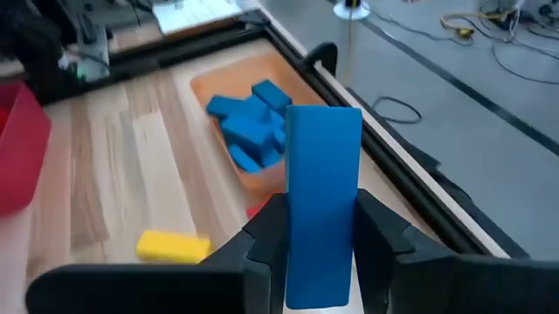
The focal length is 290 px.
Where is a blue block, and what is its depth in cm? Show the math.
Position in the image: (323, 145)
Opposite edges: (289, 206), (352, 208)
Apparent span = √((352 - 289)² + (208 - 206)²) = 63 px
Real span ≈ 2.1 cm
Distance from the camera = focal length × real span / apparent span = 290 × 2.1 / 63 = 9.7 cm
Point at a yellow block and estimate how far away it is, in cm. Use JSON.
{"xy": [163, 247], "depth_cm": 28.9}
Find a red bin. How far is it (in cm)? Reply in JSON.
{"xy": [26, 132], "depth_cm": 36.7}
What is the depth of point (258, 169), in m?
0.337
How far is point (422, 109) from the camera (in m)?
1.566
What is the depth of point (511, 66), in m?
1.755
